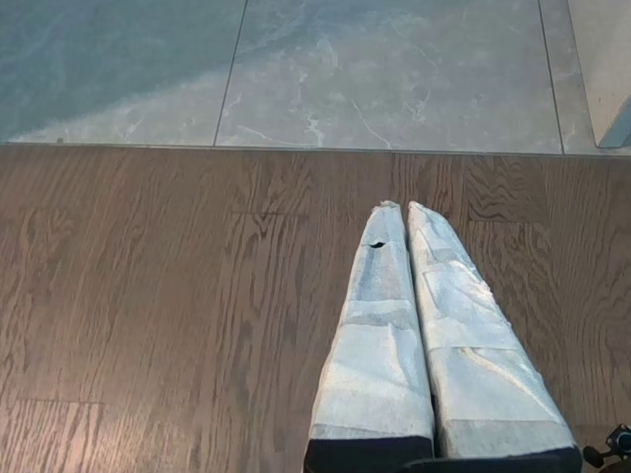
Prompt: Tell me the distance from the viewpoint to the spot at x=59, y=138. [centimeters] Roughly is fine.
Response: 96 cm.

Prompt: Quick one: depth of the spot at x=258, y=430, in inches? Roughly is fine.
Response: 27 in.

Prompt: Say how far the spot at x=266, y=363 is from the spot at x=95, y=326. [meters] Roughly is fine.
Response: 0.27 m.

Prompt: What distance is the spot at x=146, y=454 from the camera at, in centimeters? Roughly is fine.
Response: 70 cm.

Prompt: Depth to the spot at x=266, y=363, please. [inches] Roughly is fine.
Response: 29 in.

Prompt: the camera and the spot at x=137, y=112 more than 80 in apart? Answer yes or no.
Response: No.

